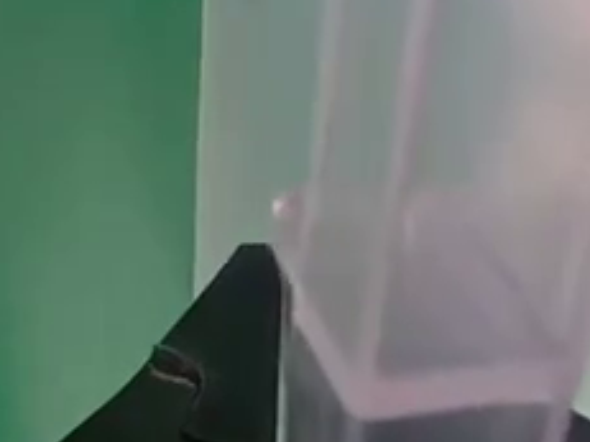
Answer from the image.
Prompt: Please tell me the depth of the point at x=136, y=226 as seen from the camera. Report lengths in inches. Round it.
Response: About 8in from the camera.

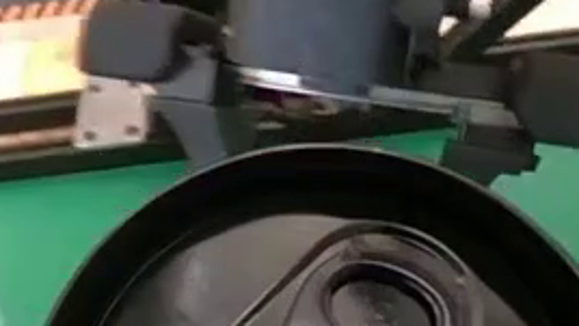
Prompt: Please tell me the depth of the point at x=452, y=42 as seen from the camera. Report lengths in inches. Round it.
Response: About 18in from the camera.

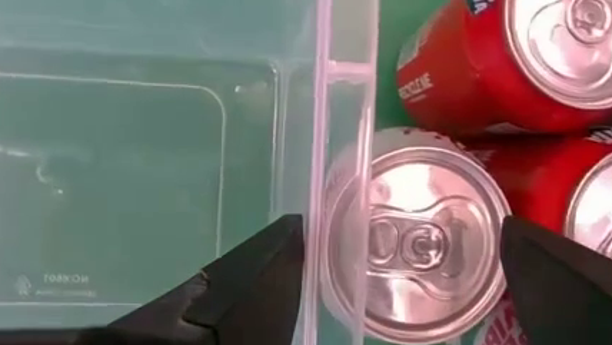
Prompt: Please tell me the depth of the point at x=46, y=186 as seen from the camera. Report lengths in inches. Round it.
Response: About 9in from the camera.

